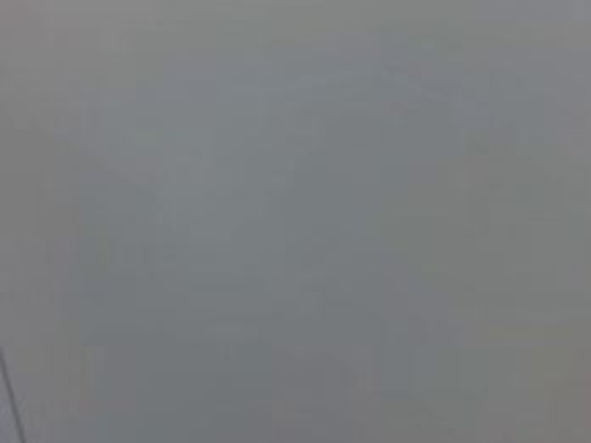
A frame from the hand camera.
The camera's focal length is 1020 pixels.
Tell me which of the surface at 433,420 and the surface at 568,97 sits nearer to the lens.
Answer: the surface at 568,97
How much distance separates the camera from the surface at 7,41?
Answer: around 0.532 metres
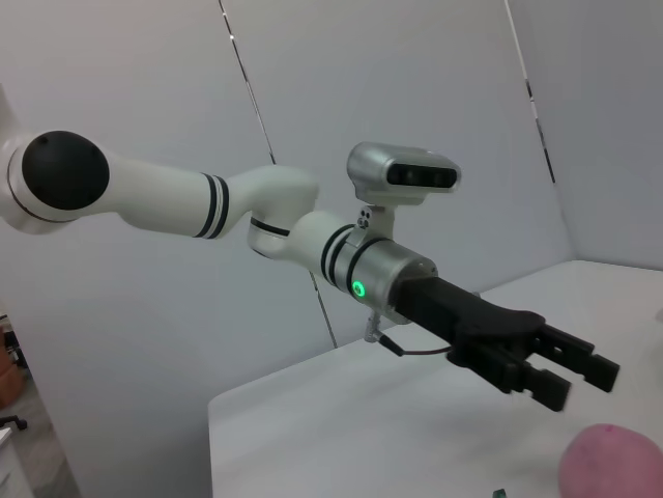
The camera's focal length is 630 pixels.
How much distance separates the camera from the surface at 240,116?
Answer: around 0.878 metres
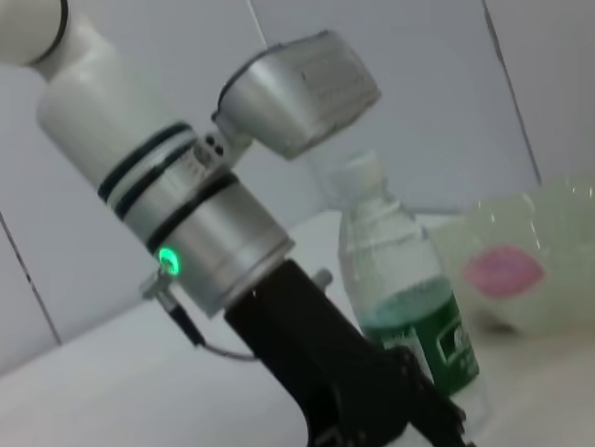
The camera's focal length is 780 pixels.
How much distance separates the camera from the surface at 518,71?
Answer: around 0.724 metres
